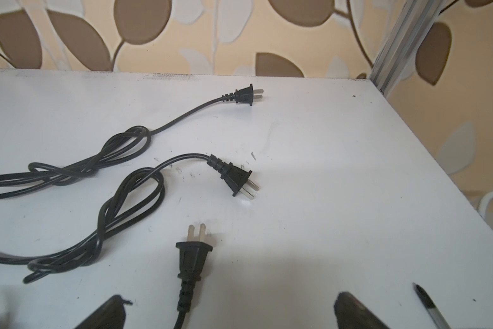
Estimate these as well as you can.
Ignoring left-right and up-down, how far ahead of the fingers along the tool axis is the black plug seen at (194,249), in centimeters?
7.1
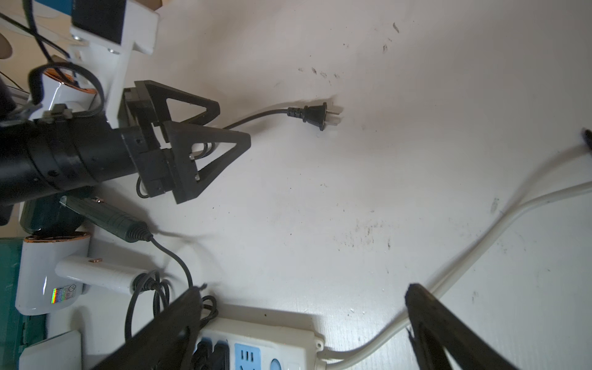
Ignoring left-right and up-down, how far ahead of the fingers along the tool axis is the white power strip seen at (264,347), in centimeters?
5.8
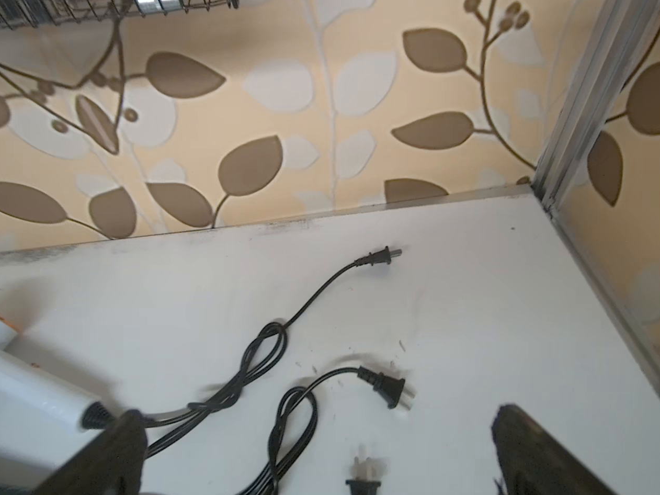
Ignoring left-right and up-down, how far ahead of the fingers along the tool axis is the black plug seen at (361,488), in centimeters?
11.6
